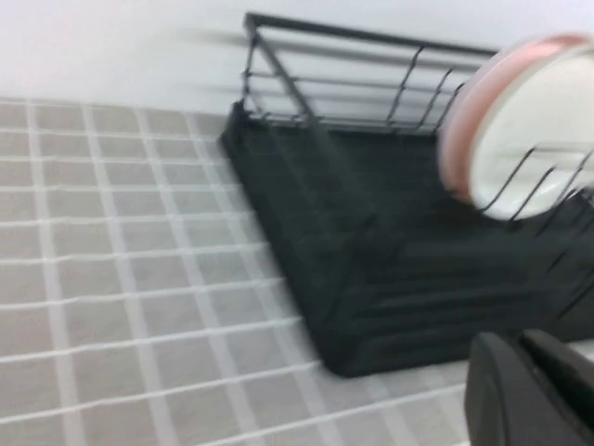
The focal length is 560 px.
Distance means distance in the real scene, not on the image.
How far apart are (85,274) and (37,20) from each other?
0.794ft

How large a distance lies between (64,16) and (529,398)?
51.7 cm

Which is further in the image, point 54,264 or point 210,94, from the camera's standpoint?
point 210,94

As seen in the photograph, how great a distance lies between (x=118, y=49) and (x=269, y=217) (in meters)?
0.219

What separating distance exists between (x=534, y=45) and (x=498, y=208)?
15.3 cm

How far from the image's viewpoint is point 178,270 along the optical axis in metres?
0.423

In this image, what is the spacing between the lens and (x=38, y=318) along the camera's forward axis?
366 millimetres

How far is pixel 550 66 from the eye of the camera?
0.485 metres

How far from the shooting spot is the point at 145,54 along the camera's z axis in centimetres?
54.1

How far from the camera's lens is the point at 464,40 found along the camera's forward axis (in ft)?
2.066

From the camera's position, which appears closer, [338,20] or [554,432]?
[554,432]

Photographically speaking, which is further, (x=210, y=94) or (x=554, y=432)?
(x=210, y=94)

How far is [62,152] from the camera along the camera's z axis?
1.634 ft

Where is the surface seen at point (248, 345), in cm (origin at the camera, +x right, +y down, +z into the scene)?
(-3.1, 7.9, 38.4)

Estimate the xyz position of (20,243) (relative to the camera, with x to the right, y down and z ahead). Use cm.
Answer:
(-19.7, 1.0, 41.0)

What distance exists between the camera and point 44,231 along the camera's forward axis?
423mm

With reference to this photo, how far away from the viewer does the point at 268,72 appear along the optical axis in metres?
0.591
